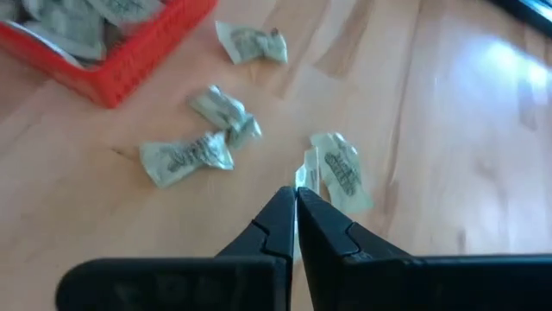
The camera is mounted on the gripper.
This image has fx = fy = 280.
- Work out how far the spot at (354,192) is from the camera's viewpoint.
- roughly 19.7 cm
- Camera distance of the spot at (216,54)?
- roughly 21.4 cm
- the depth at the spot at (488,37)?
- roughly 35.4 cm
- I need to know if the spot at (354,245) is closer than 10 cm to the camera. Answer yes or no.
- yes
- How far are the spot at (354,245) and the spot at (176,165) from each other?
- roughly 12.8 cm
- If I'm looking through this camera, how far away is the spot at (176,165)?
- roughly 16.6 cm
